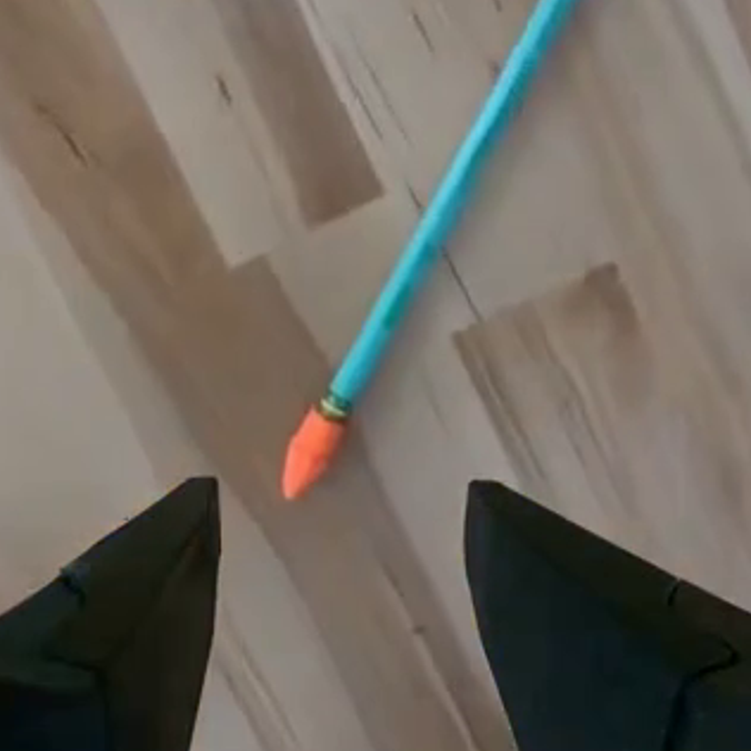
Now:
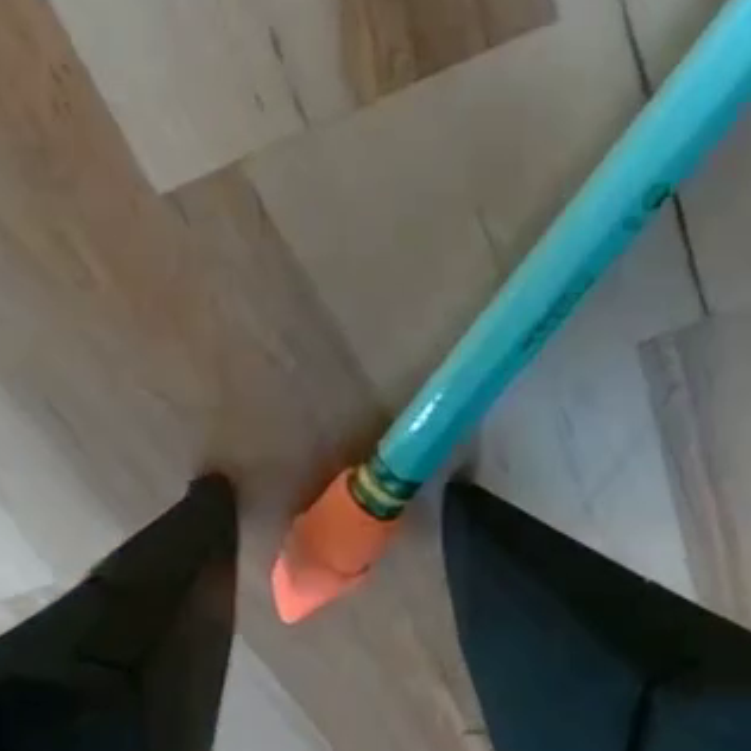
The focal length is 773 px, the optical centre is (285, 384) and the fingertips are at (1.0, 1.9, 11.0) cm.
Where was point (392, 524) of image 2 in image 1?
[340, 428]
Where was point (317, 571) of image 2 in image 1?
[307, 462]
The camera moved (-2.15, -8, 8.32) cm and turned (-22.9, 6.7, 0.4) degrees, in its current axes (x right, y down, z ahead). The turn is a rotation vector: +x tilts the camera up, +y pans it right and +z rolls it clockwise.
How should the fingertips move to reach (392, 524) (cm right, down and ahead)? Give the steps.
In image 1: (340, 428)
Lens distortion: small
With the camera's turn undone = (340, 428) rotated by (22.9, -6.7, -0.4) degrees = (248, 108)
Parallax in y = 108 − 524 = -416 px
Pixels from centre = 108 − 384 = -276 px
Depth = (focal length × move down − pixels from centre × move ahead) / parallax = (773 × (-8) − (-276) × 8.32) / (-416) = (-6184 − (-2296.32)) / (-416) = -3887.68 / (-416) = 9.3 cm
Right of the camera = (x − centre x) × depth / focal length = (392 − 285) × 9.3 / 773 = 1.3 cm
Down from the camera = (y − centre y) × depth / focal length = (524 − 384) × 9.3 / 773 = 1.7 cm
Offset = (right, down, depth) − fingertips = (1.3, 1.7, 9.3) − (1.0, 1.9, 11.0) = (0.3, -0.2, -1.7) cm
Would closing now pinch that exact spot? yes
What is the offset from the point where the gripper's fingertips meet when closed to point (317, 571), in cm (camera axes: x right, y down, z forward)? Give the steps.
In image 1: (307, 462)
Lens distortion: small
With the camera's turn undone = (307, 462) rotated by (22.9, -6.7, -0.4) degrees = (214, 145)
Parallax in y = 145 − 571 = -426 px
Pixels from centre = 145 − 384 = -239 px
Depth = (focal length × move down − pixels from centre × move ahead) / parallax = (773 × (-8) − (-239) × 8.32) / (-426) = (-6184 − (-1988.48)) / (-426) = -4195.52 / (-426) = 9.8 cm
Right of the camera = (x − centre x) × depth / focal length = (317 − 285) × 9.8 / 773 = 0.4 cm
Down from the camera = (y − centre y) × depth / focal length = (571 − 384) × 9.8 / 773 = 2.4 cm
Offset = (right, down, depth) − fingertips = (0.4, 2.4, 9.8) − (1.0, 1.9, 11.0) = (-0.6, 0.5, -1.2) cm
Would closing now pinch that exact spot? yes
